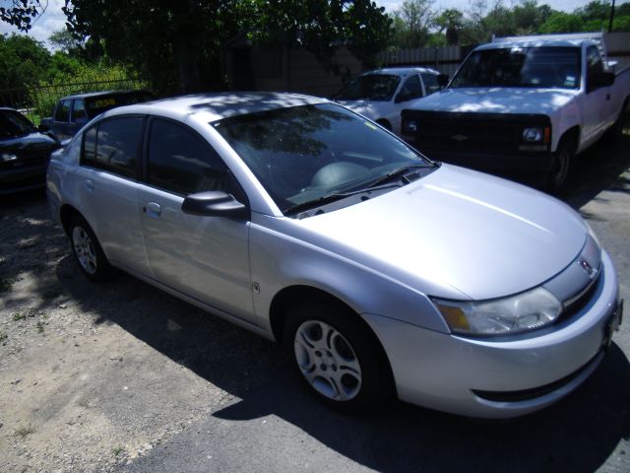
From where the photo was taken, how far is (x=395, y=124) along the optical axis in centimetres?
981

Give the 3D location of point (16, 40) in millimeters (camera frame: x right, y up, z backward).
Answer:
(-24493, 16019, -43625)

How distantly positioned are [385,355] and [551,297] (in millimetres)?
833

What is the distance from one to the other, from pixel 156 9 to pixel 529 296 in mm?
8467

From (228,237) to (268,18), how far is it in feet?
24.9

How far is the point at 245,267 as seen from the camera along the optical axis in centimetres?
314

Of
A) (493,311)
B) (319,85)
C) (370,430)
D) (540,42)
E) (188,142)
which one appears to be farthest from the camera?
(319,85)

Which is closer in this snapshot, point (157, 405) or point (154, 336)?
point (157, 405)

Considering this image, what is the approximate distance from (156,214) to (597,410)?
2.96 metres

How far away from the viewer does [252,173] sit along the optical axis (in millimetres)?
3154

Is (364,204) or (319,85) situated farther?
(319,85)

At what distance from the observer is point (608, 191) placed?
674cm

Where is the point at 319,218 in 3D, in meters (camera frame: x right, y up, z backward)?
(0.02, 0.10, -2.92)

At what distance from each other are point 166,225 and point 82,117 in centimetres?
752

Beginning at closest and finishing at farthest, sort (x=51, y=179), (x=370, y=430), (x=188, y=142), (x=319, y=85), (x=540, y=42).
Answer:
(x=370, y=430)
(x=188, y=142)
(x=51, y=179)
(x=540, y=42)
(x=319, y=85)

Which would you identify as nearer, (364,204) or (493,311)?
(493,311)

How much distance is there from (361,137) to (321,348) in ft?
5.51

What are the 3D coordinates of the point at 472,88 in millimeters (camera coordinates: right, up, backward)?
(2171, 2036, -7312)

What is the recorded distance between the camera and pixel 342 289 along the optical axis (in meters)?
2.63

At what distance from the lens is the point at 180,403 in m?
3.21

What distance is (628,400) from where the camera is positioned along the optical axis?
2.90 metres

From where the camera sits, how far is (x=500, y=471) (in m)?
2.52

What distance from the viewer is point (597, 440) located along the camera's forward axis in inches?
104
